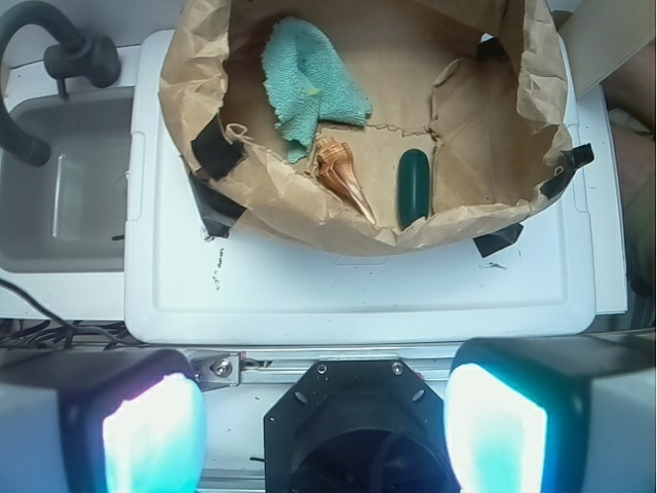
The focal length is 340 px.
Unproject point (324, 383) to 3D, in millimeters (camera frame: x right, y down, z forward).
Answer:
(10, 107, 274)

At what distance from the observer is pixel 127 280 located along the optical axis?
0.30 metres

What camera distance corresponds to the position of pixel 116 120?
1.082 feet

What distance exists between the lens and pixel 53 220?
1.087ft

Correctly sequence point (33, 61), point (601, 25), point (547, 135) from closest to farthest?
1. point (547, 135)
2. point (601, 25)
3. point (33, 61)

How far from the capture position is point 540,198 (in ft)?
0.55

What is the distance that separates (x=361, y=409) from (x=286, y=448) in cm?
8.1

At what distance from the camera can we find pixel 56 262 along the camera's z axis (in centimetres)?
31.6

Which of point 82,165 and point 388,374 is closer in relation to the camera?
point 388,374

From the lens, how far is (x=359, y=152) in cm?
30.4

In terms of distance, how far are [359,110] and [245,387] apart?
0.26 metres

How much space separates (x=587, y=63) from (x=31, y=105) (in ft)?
1.81

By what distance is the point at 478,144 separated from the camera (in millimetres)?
295

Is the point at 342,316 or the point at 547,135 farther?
the point at 342,316

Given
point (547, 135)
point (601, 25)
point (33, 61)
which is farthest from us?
point (33, 61)

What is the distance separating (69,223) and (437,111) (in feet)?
1.22

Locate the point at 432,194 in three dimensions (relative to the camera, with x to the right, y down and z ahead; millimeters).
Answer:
(103, -49, 288)

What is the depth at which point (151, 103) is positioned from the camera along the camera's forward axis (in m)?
0.32

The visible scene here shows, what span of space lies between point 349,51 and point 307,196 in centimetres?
21.0

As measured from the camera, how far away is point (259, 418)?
294mm

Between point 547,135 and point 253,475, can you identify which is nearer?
point 547,135

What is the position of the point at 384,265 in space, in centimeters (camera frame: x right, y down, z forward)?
(6.3, 1.2, 29.5)
